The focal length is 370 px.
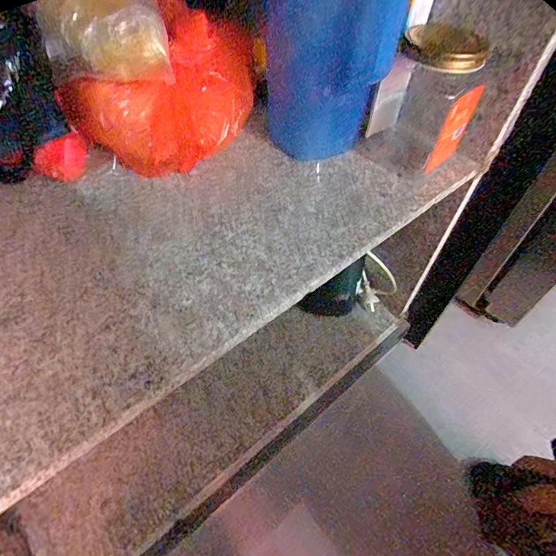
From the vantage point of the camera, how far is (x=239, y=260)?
1.184 feet

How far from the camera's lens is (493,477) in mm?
556

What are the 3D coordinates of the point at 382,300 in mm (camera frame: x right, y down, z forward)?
(211, 46, 757)

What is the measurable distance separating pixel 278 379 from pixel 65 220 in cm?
43.2

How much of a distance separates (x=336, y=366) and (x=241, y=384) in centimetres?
18.3

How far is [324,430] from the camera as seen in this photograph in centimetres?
66.5

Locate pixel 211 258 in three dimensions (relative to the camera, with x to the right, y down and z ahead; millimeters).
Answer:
(-64, -19, 361)

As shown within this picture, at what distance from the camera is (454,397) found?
0.79 metres

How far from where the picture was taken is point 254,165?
0.46 meters

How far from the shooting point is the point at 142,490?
0.56 m

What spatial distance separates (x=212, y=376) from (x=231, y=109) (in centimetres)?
44.6

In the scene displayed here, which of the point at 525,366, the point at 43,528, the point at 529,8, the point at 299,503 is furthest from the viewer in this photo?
the point at 525,366

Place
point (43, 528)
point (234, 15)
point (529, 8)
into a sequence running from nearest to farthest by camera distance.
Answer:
point (529, 8), point (234, 15), point (43, 528)

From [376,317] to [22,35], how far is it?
672mm

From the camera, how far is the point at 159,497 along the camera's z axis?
553 millimetres

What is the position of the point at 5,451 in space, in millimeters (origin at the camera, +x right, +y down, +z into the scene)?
(-180, 115, 248)

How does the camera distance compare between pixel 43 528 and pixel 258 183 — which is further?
pixel 43 528

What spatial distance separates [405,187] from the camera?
1.447 feet

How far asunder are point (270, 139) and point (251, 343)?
14.70 inches

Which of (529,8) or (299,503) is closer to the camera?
(529,8)

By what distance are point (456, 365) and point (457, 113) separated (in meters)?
0.57

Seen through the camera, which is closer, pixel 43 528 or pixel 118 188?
pixel 118 188

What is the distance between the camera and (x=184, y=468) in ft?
1.89
